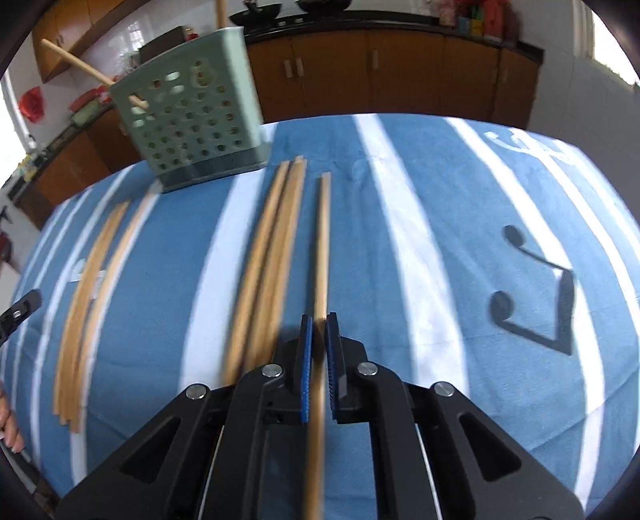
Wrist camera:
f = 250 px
Q: farther from camera: the spot at pixel (268, 331) or the spot at pixel (376, 87)? Answer in a sentence.
A: Of the spot at pixel (268, 331) and the spot at pixel (376, 87), the more distant from the viewpoint is the spot at pixel (376, 87).
Q: How much distance separates the camera from the spot at pixel (421, 411)? Answer in a sentence.
A: Relative to the camera, the spot at pixel (421, 411) sits at a depth of 65 mm.
Q: Of the spot at pixel (366, 267) and the spot at pixel (436, 385), which is a longer way from the camera? Answer in a sentence.
A: Between the spot at pixel (366, 267) and the spot at pixel (436, 385), the more distant from the lens is the spot at pixel (366, 267).
Q: what is distance of the spot at pixel (309, 453) to the camera
Answer in a sentence.
A: The photo places the spot at pixel (309, 453) at a depth of 92 mm.
Q: How far is the spot at pixel (164, 189) from where the picture was taken? Use a full sentence.
A: The distance from the camera to the spot at pixel (164, 189) comes out to 235 mm.
